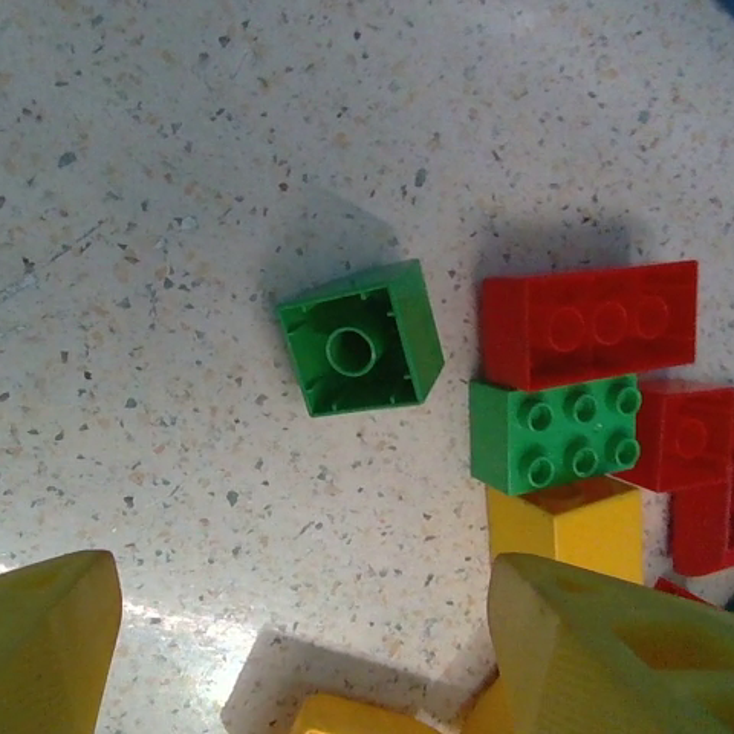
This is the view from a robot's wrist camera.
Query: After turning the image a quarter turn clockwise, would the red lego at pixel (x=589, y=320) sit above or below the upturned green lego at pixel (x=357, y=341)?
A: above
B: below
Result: B: below
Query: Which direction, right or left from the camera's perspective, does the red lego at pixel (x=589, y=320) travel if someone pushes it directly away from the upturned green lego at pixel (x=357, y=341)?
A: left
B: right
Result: B: right
